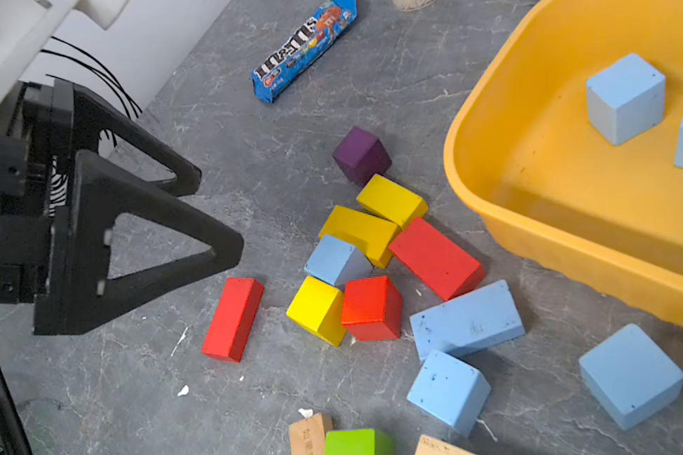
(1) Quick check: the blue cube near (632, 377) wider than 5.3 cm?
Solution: no
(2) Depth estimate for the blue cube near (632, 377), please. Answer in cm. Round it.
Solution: approximately 21 cm
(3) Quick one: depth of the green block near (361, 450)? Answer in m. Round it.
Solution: approximately 0.25 m
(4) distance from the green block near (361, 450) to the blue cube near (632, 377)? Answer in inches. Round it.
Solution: approximately 5 in
